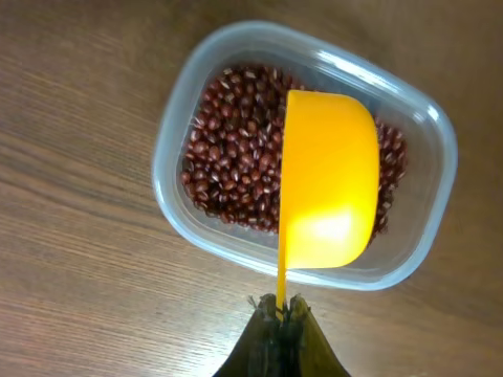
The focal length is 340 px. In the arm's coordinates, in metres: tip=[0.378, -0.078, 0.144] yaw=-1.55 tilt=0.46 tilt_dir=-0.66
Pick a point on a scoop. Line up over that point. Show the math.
Scoop: at (330, 145)
Going straight down, the gripper lands at: (240, 245)
Gap right in the image ≈ 0.015 m
Gap up in the image ≈ 0.047 m
Image right, in the arm's axes = (cos(yaw), sin(yaw)) = (cos(-1.55), sin(-1.55)) = (0.021, -1.000)
Image up, in the arm's axes = (-sin(yaw), cos(yaw)) = (1.000, 0.021)
Move = gap right × image right + gap up × image up = 0.015 × (0.021, -1.000) + 0.047 × (1.000, 0.021) = (0.047, -0.014) m
Target = tip + move = (0.378, -0.078) + (0.047, -0.014) = (0.425, -0.092) m
Length of the move = √(0.047² + (-0.014)²) = 0.049 m
Lined up to begin with (within 0.02 m)? 0.049 ≥ 0.02, so no
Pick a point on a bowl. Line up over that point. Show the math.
Bowl: at (252, 41)
Going straight down, the gripper lands at: (240, 245)
Gap right in the image ≈ 0.005 m
Gap up in the image ≈ 0.100 m
Image right, in the arm's axes = (cos(yaw), sin(yaw)) = (cos(-1.55), sin(-1.55)) = (0.021, -1.000)
Image up, in the arm's axes = (-sin(yaw), cos(yaw)) = (1.000, 0.021)
Move = gap right × image right + gap up × image up = 0.005 × (0.021, -1.000) + 0.100 × (1.000, 0.021) = (0.100, -0.003) m
Target = tip + move = (0.378, -0.078) + (0.100, -0.003) = (0.478, -0.081) m
Length of the move = √(0.100² + (-0.003)²) = 0.100 m
Lined up to begin with (within 0.02 m)? 0.100 ≥ 0.02, so no
